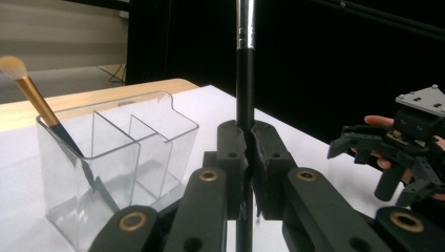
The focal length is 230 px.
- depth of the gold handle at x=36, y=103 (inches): 6.0
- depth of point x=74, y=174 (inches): 5.8
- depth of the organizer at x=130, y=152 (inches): 6.6
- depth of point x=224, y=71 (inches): 52.5
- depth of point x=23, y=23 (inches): 44.5
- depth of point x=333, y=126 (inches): 44.4
